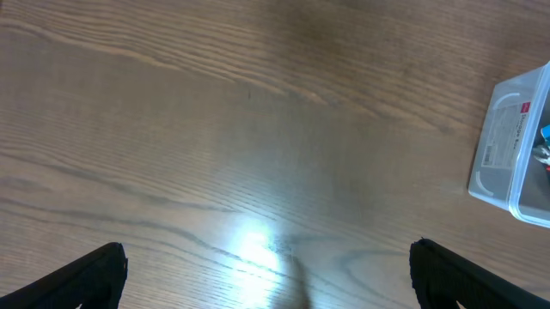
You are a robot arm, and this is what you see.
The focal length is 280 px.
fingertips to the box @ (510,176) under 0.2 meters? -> no
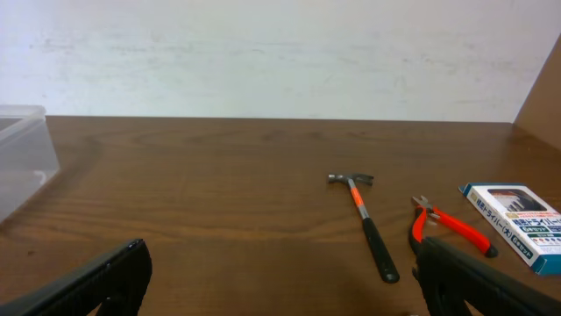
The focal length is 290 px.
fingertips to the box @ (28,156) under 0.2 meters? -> no
